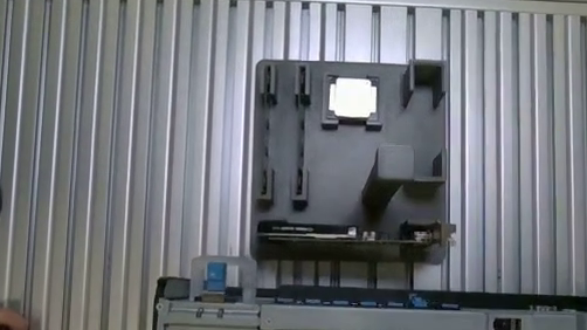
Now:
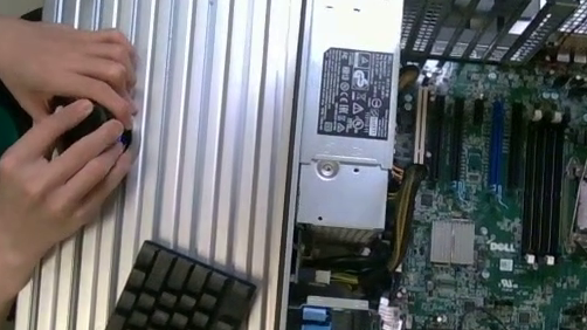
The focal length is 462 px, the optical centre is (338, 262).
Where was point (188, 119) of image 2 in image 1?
out of view
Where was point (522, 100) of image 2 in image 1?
out of view
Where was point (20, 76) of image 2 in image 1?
out of view
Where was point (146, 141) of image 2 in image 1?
out of view
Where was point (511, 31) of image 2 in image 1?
hidden
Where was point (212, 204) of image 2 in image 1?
out of view
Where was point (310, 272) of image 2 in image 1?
out of view
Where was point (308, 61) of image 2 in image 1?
out of view
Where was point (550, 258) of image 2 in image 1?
out of view
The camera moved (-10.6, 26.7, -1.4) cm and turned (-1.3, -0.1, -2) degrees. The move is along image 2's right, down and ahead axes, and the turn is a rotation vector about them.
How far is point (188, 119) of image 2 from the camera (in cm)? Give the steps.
In image 1: out of view, so can't triangulate
Depth by eye ≈ 48.8 cm
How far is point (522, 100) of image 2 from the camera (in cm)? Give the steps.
In image 1: out of view, so can't triangulate
Depth by eye ≈ 48.3 cm
